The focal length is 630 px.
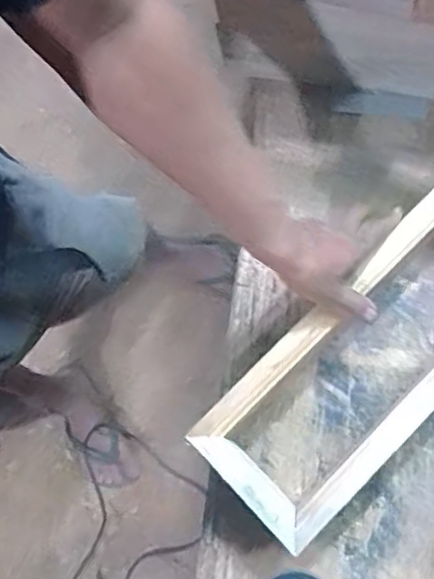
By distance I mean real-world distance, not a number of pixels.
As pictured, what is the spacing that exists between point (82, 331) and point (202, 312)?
0.264 meters

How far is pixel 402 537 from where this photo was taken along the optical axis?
2.189ft

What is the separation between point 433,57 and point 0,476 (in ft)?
3.914

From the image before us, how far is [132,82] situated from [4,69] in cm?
101.9

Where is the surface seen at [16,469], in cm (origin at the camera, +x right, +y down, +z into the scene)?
(-41.6, 37.7, 139.4)

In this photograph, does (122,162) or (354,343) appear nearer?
(354,343)

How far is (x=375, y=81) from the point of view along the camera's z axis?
76.5cm

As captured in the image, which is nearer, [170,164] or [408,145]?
[170,164]

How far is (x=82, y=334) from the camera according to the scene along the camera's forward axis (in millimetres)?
1409

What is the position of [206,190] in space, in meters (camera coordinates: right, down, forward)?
(-0.007, -0.077, 0.489)

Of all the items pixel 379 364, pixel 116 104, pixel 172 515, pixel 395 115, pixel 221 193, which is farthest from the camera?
pixel 172 515

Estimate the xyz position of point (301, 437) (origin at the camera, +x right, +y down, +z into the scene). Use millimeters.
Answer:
(97, 166, 709)

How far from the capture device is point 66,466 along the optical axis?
1370 mm

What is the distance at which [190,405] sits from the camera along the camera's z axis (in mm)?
1369

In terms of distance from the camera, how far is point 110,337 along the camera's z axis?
4.603ft

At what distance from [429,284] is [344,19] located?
311mm

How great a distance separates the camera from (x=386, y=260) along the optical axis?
2.096 ft

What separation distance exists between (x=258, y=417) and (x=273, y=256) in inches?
9.34

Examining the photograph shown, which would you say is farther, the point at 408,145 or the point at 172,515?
the point at 172,515

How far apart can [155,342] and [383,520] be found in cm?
79.9

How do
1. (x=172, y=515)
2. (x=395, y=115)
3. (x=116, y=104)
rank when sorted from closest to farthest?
(x=116, y=104), (x=395, y=115), (x=172, y=515)

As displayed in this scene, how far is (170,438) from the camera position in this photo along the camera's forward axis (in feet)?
4.448

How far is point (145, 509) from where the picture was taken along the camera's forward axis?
132.8 cm
